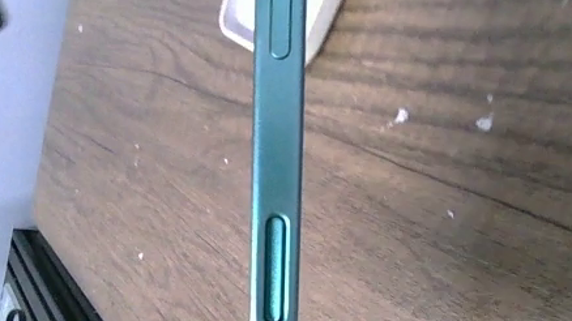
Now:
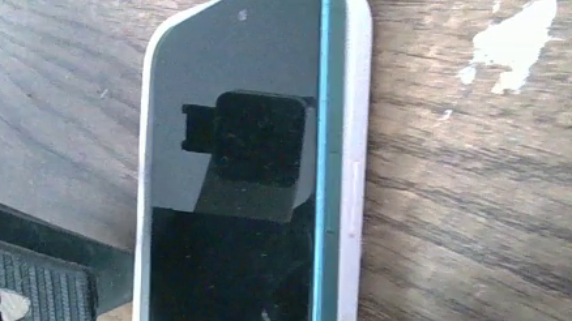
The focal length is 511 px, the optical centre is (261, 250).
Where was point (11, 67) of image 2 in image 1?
[190, 41]
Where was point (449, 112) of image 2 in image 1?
out of view
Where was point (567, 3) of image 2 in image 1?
out of view
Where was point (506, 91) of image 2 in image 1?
out of view
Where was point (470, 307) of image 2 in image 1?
out of view
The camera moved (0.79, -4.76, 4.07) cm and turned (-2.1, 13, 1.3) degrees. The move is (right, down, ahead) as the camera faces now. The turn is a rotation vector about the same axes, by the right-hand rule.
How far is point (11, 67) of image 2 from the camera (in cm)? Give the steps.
In image 1: (190, 41)
Lens distortion: small
With the camera's turn undone = (190, 41) rotated by (2.1, -13, -1.3) degrees = (58, 8)
Parallax in y = 8 - 67 = -59 px
Pixels from centre = 8 - 250 = -242 px
Depth = (focal length * move down - pixels from centre * move ahead) / parallax = (511 * (-4.76) - (-242) * 4.07) / (-59) = (-2432.36 - (-984.94)) / (-59) = -1447.42 / (-59) = 24.5 cm
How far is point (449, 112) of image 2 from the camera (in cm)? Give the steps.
In image 1: out of view, so can't triangulate
Depth by eye ~ 11.6 cm
